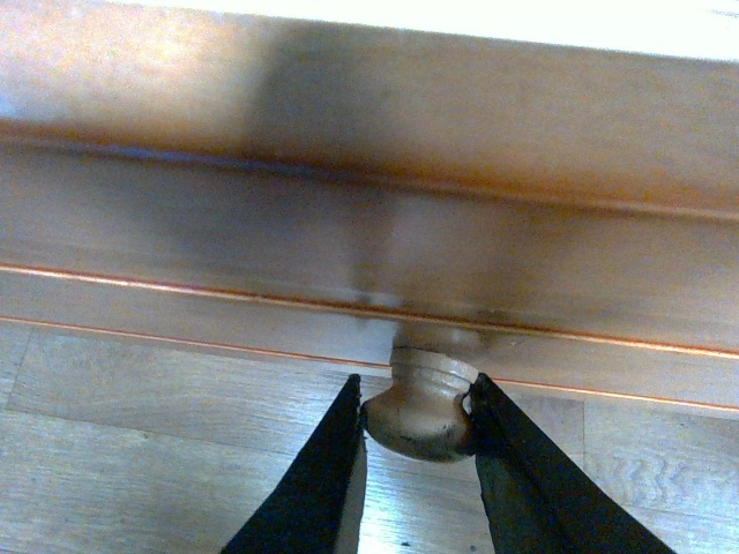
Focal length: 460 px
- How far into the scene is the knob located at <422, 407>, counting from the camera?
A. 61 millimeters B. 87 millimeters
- B.
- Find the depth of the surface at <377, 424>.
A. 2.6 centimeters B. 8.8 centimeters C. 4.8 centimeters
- B.
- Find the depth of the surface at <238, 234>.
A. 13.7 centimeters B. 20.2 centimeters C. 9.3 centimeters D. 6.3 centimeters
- D.
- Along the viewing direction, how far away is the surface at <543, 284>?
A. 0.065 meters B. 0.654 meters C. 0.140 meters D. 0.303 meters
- A.
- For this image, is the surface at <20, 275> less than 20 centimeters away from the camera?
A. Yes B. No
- A.
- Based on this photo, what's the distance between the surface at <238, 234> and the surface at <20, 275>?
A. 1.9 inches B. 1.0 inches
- A.
